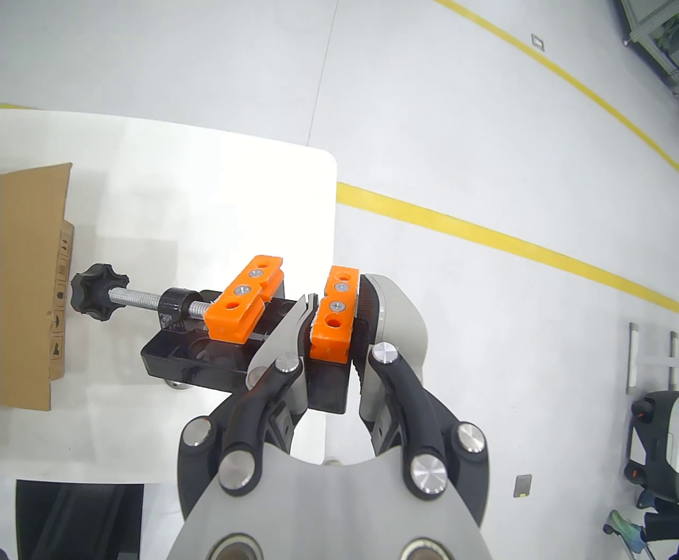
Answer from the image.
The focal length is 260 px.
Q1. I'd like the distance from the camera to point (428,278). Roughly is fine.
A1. 1.2 m

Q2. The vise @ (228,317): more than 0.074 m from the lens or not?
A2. Yep

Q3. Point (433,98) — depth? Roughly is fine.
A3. 1.4 m

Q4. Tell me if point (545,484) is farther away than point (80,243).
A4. Yep

